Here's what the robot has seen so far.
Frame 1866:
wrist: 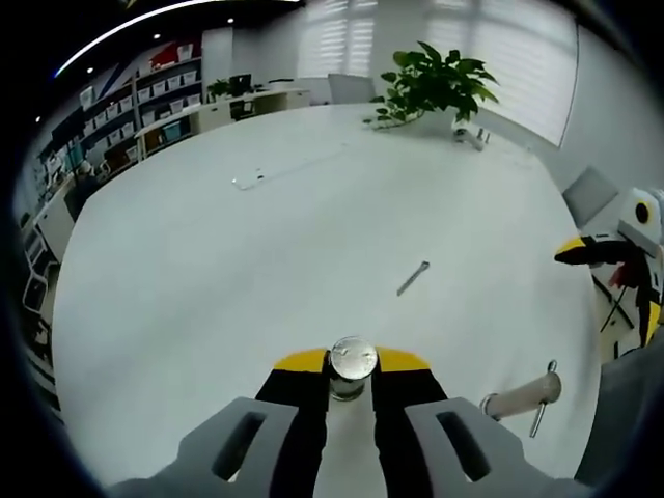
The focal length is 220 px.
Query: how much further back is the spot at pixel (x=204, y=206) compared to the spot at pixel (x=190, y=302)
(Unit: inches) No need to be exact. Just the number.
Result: 4
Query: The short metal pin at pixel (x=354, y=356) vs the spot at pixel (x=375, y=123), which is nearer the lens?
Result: short metal pin at pixel (x=354, y=356)
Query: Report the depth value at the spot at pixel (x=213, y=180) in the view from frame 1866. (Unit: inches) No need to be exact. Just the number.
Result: 12
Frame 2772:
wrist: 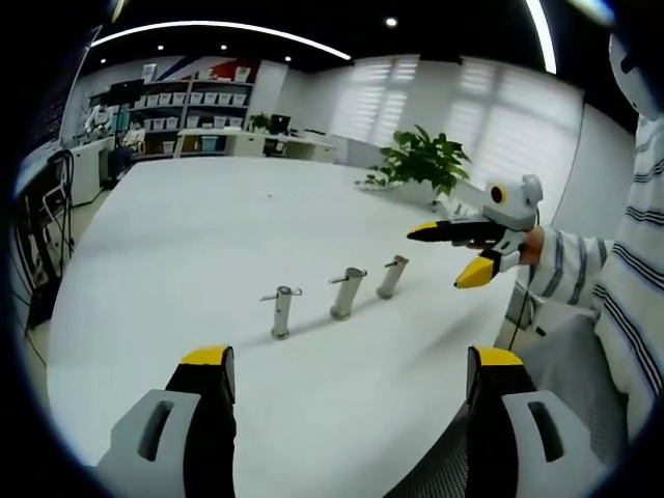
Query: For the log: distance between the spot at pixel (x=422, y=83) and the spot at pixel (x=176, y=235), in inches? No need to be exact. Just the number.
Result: 133
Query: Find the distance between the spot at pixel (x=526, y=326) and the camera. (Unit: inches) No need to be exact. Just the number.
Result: 34
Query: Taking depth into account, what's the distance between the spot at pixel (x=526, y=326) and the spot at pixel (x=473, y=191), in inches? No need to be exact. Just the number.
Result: 69
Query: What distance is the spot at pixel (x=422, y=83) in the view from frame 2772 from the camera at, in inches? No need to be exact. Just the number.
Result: 90
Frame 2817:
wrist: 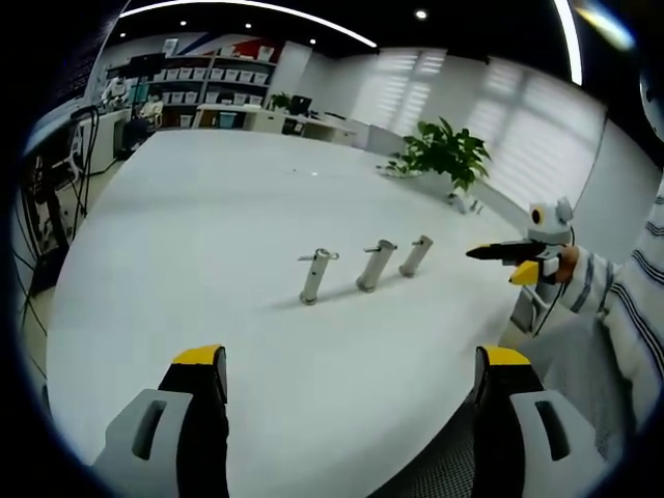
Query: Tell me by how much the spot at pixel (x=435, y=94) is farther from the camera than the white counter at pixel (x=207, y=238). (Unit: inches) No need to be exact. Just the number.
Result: 81
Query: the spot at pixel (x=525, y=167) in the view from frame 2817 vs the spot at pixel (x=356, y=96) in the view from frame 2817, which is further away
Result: spot at pixel (x=356, y=96) in the view from frame 2817
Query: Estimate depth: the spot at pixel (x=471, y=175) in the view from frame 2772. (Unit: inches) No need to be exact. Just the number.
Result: 84
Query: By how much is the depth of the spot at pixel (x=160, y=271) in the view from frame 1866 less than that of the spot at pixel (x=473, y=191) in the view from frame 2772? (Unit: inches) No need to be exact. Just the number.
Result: 78
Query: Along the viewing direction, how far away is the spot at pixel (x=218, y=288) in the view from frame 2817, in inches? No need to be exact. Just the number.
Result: 8
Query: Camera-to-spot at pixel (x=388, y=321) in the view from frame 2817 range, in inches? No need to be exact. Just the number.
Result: 9
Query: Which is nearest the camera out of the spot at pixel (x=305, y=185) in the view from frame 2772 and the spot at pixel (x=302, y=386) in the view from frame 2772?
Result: spot at pixel (x=302, y=386) in the view from frame 2772
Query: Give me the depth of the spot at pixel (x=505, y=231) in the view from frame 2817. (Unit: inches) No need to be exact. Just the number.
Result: 42
